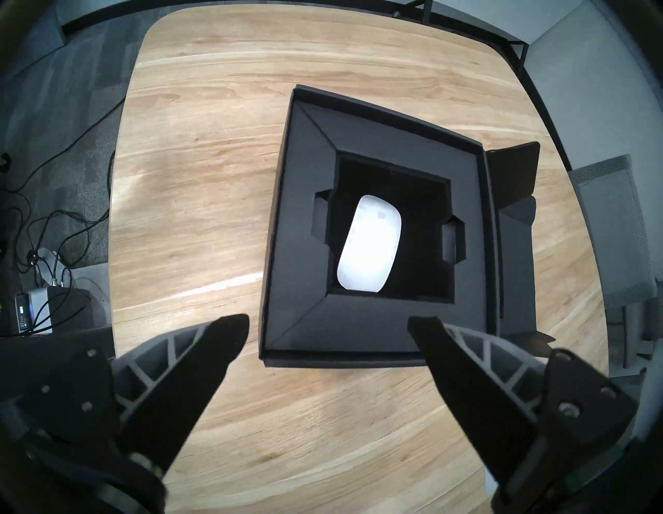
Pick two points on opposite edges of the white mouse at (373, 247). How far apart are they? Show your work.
Real size ≈ 5.6 cm
Opposite edges: (346, 238), (395, 254)
Apparent size = √((395 − 346)² + (254 − 238)²) = 52 px
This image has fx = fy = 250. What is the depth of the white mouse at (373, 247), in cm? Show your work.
Distance = focal length × real size / apparent size = 250 × 5.6 / 52 = 26.9 cm
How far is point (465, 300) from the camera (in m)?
0.224
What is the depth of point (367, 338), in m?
0.190
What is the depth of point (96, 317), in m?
0.743
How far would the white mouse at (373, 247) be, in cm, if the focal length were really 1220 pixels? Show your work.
Distance = focal length × real size / apparent size = 1220 × 5.6 / 52 = 131.4 cm
